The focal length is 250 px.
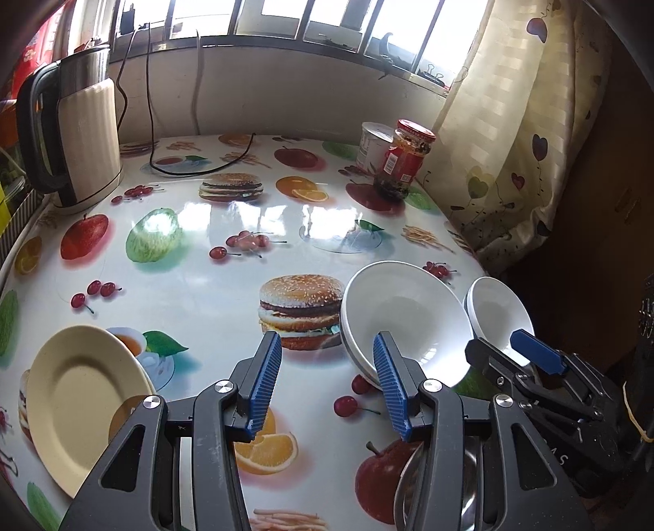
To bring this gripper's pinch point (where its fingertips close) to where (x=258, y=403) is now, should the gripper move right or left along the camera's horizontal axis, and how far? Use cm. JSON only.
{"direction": "left", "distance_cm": 2.2}

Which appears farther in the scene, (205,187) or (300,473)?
(205,187)

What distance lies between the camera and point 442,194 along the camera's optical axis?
0.532 m

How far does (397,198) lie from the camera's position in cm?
40.7

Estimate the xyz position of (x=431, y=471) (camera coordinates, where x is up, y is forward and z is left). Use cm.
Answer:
(-4.7, 4.2, -2.5)

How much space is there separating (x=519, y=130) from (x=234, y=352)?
73.0 centimetres

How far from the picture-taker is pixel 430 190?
21.39 inches

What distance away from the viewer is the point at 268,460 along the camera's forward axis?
14.5 cm

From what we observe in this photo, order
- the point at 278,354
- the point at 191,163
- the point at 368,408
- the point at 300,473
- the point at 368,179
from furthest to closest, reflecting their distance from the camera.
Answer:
the point at 368,179 → the point at 191,163 → the point at 368,408 → the point at 300,473 → the point at 278,354

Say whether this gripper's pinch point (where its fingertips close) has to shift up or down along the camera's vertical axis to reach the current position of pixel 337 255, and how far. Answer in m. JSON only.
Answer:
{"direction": "up", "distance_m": 0.056}

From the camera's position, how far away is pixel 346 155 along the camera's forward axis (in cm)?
49.5

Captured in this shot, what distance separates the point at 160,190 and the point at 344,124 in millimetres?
428

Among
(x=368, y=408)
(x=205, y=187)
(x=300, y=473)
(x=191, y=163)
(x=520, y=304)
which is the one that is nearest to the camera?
(x=300, y=473)

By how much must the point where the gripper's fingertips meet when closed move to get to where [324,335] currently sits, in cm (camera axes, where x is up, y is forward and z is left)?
(-2.1, 9.5, 0.0)

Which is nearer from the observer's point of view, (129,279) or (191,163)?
(129,279)

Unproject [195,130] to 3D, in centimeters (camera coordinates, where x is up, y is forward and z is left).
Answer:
(31.5, 43.3, 28.5)

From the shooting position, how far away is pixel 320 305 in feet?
0.802

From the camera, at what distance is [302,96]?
0.441m

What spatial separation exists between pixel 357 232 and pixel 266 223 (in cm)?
12.0

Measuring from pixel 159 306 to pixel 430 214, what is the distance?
0.435 metres

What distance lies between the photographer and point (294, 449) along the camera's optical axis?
15.5 centimetres

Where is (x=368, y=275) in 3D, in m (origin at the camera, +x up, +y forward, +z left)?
(-0.001, 0.191, -0.033)

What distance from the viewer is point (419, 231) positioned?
37.5 centimetres

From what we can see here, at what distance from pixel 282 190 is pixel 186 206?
141 mm

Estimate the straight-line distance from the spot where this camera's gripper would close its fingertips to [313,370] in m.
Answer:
0.085

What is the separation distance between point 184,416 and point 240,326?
0.149 m

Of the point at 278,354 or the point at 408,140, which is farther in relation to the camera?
the point at 408,140
